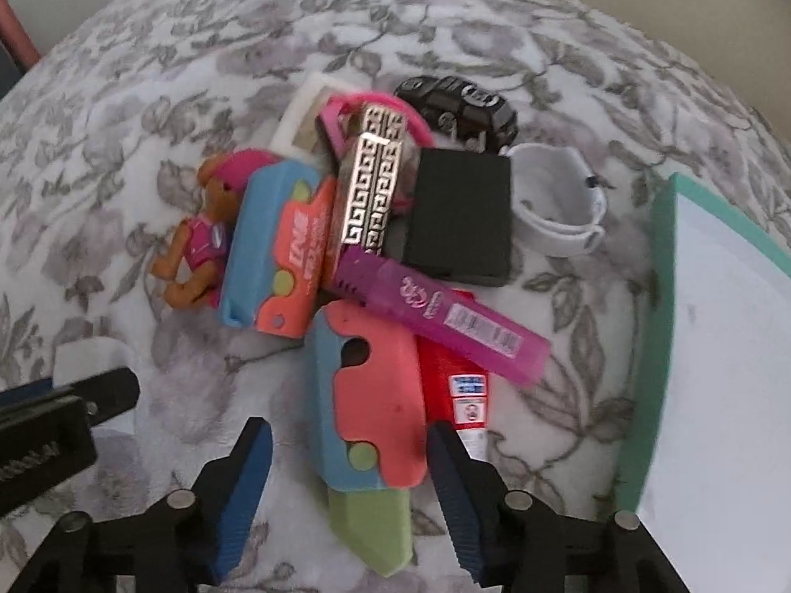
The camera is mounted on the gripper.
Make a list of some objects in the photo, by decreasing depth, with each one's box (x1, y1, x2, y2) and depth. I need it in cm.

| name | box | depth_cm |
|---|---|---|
| white wristband | [505, 143, 607, 257] | 16.7 |
| pink plastic ring | [324, 92, 435, 148] | 16.1 |
| brown toy figurine | [151, 149, 279, 308] | 15.8 |
| gold patterned lighter | [323, 103, 407, 288] | 14.1 |
| black square box | [403, 149, 512, 287] | 13.4 |
| purple lighter | [333, 246, 551, 387] | 12.5 |

